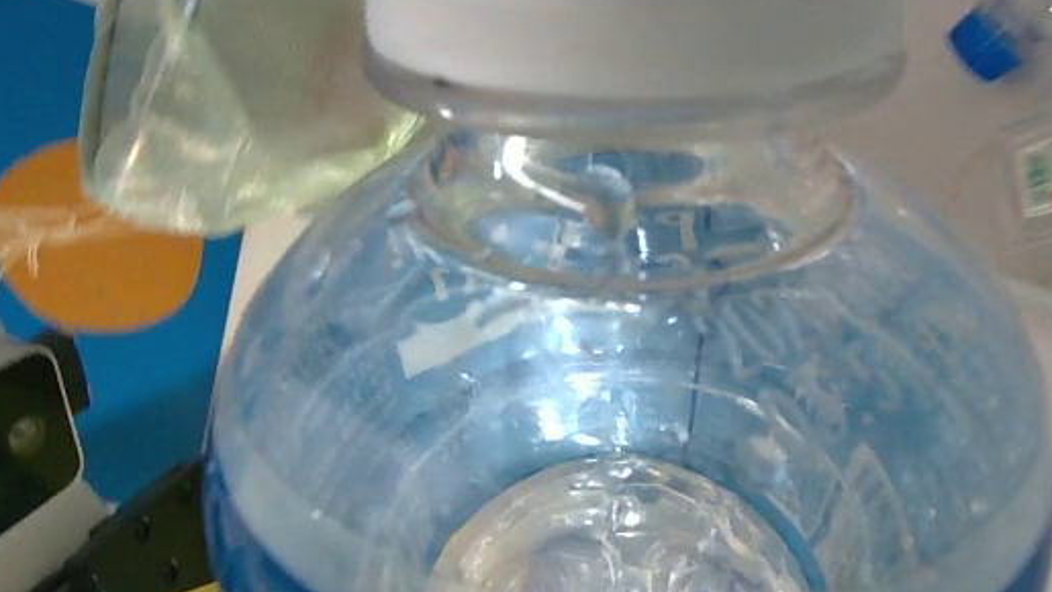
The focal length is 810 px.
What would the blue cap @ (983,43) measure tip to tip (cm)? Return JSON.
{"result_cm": 3.0}

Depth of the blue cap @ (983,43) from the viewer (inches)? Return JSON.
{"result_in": 13.1}

